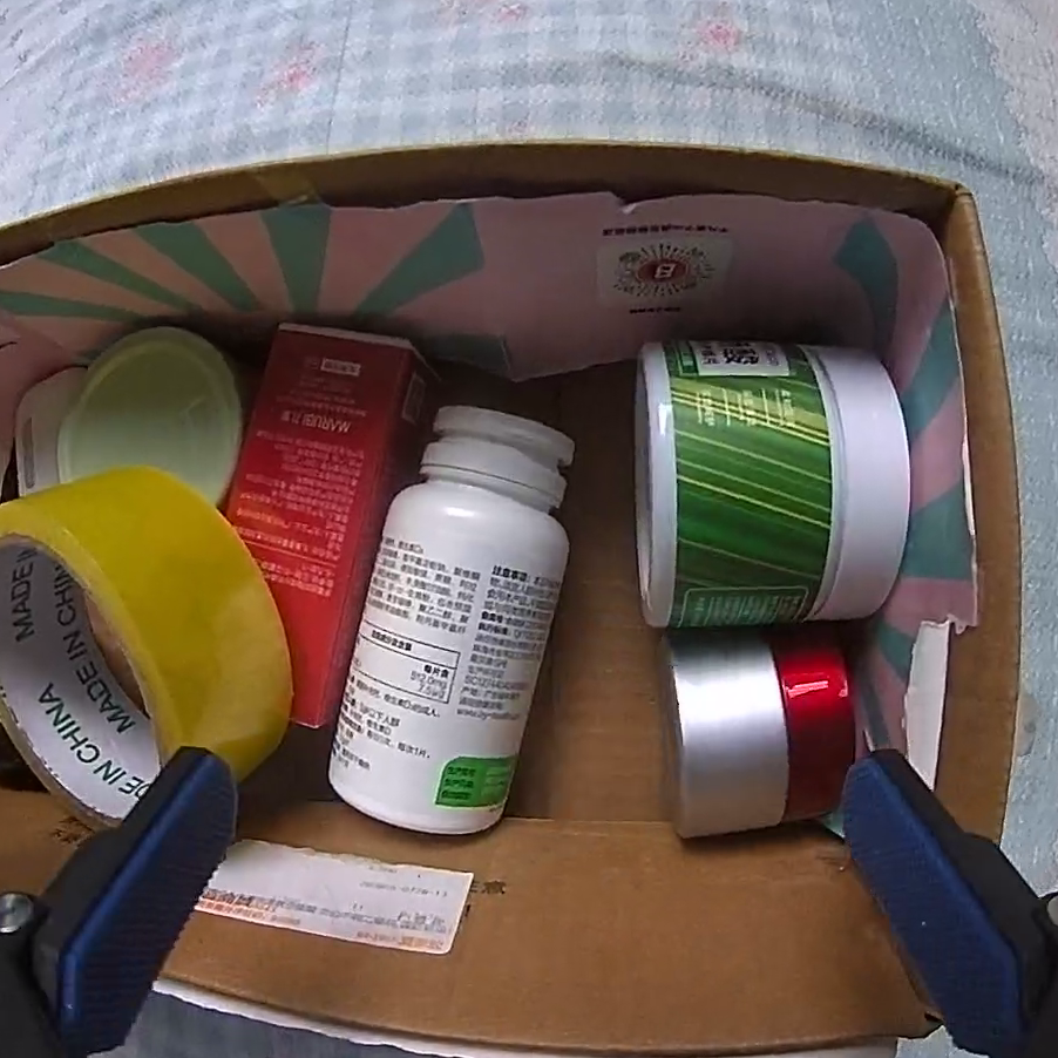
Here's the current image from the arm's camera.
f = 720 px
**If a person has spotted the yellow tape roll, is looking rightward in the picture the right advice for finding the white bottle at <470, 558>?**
yes

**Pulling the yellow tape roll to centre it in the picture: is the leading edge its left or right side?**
right

